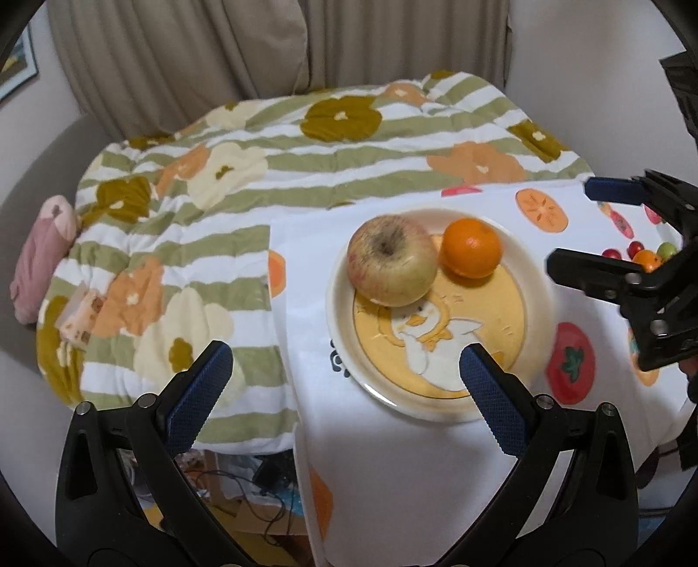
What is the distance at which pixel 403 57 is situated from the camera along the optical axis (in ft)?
3.139

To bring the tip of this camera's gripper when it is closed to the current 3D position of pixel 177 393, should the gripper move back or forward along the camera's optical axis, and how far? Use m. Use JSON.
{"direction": "back", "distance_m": 0.064}

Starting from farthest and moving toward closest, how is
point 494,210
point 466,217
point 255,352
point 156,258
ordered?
point 156,258, point 255,352, point 494,210, point 466,217

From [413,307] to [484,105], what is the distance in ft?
3.278

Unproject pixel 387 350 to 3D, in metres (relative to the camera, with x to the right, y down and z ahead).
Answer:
(0.032, 0.067, 0.207)

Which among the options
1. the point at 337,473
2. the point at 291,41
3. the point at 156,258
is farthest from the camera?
the point at 291,41

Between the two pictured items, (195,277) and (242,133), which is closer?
(195,277)

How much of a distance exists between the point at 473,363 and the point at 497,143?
795mm

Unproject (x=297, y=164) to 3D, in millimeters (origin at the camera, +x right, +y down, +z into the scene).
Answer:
(-132, -270, 665)

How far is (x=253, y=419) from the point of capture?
429 millimetres

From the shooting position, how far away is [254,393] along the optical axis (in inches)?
16.83

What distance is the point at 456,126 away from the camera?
27.16 inches

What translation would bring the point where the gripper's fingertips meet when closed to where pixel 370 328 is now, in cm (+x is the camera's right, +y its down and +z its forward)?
(1.9, 1.6, 8.8)

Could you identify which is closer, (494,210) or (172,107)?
(494,210)

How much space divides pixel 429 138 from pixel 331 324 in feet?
2.240

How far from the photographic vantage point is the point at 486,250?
20.5 cm

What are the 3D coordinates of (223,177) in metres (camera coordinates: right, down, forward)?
(-0.350, -0.252, 0.672)

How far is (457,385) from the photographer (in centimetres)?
18.3

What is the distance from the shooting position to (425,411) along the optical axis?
0.152 meters

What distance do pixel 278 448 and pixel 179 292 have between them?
1.303ft

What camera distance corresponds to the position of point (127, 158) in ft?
2.411

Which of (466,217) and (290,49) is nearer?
(466,217)

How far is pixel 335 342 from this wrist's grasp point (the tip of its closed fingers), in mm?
59

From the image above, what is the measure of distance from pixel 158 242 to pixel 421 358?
2.261ft

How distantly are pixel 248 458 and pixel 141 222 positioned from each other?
28.16 inches

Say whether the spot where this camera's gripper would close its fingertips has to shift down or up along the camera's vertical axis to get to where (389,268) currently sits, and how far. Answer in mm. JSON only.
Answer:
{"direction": "up", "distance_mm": 33}

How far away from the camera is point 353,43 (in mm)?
865
